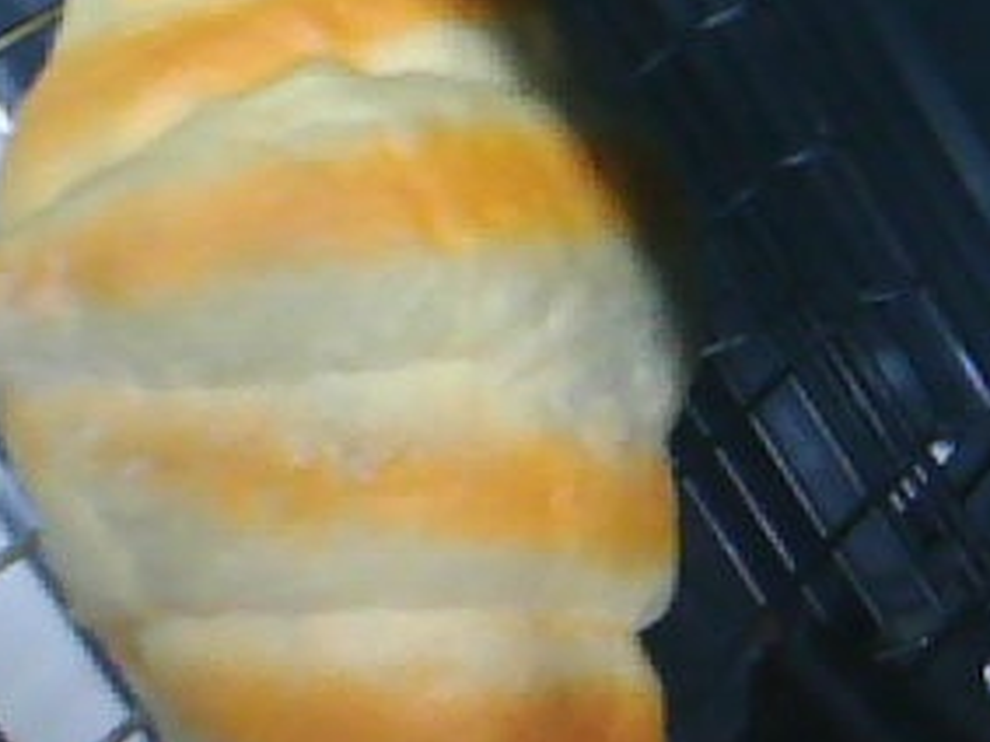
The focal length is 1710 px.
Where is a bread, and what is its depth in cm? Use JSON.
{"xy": [316, 320], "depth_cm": 14.6}
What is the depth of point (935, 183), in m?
0.335
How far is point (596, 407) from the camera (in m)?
0.158
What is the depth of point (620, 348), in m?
0.161
